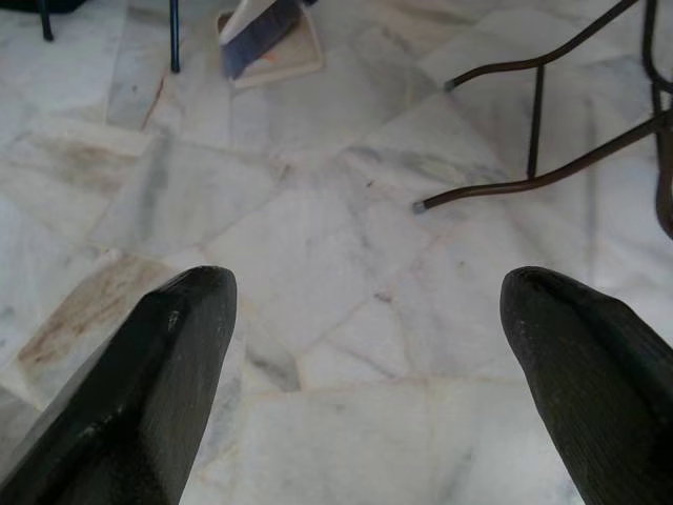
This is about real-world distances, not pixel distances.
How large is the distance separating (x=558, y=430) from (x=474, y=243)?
885 mm

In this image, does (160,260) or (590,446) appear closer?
(590,446)

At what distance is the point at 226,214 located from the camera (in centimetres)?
96.0

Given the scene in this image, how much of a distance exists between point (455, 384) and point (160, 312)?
784 millimetres

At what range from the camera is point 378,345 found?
0.816 metres

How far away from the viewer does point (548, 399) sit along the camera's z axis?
0.270 ft

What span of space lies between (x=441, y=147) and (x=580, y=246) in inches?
15.40

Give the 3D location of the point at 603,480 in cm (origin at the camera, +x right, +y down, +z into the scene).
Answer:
(4.1, 3.6, 6.7)

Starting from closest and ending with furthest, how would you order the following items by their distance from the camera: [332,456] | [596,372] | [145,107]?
[596,372] < [332,456] < [145,107]

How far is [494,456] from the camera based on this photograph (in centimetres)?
71.2

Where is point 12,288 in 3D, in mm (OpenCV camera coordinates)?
(-684, 80, 884)

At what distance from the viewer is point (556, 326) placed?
7.8 cm

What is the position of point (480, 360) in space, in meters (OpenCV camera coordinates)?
(0.262, 0.207, 0.803)

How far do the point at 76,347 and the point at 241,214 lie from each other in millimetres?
420

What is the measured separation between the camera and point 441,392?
771 mm

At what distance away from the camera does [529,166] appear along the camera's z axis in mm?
859

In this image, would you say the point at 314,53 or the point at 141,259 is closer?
the point at 141,259

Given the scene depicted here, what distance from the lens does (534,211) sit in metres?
0.968

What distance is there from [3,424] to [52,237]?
38.5cm

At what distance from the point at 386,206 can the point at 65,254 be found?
27.85 inches

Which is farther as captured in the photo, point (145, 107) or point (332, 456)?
point (145, 107)

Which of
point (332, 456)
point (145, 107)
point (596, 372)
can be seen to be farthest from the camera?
point (145, 107)

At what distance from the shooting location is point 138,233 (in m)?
0.940
